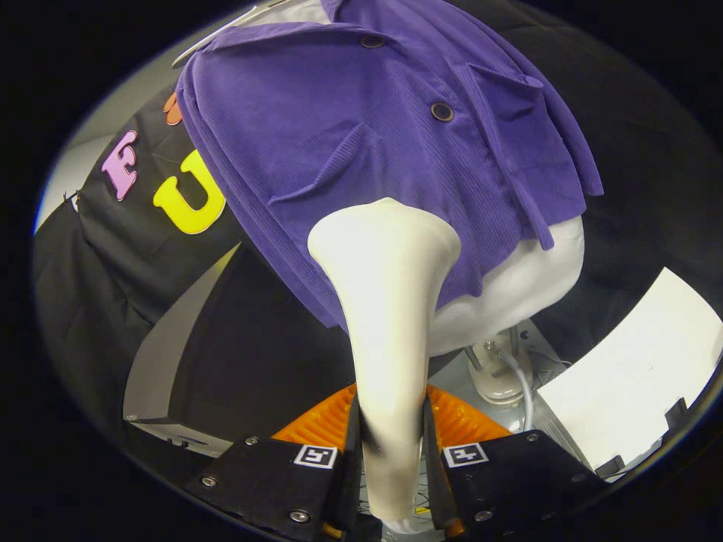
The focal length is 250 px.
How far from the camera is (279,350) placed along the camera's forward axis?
0.304 meters

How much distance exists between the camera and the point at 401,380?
0.348 ft

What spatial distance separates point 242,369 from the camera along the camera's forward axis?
228mm

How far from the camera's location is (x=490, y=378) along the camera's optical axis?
670 millimetres

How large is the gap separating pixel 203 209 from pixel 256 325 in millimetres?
695

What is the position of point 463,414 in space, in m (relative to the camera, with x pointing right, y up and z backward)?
(0.045, -0.077, -0.089)

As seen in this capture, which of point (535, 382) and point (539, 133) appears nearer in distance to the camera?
point (539, 133)

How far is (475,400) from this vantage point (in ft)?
2.409

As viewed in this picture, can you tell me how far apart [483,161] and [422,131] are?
2.68 inches

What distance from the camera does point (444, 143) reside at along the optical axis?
0.195m

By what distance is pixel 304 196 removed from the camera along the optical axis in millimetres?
235

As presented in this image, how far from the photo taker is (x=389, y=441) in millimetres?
94

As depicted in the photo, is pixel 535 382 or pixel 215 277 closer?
pixel 215 277

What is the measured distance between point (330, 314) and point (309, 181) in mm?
193

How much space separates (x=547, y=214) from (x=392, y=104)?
22.1 centimetres

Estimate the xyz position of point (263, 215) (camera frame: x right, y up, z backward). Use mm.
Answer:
(-110, 70, -252)
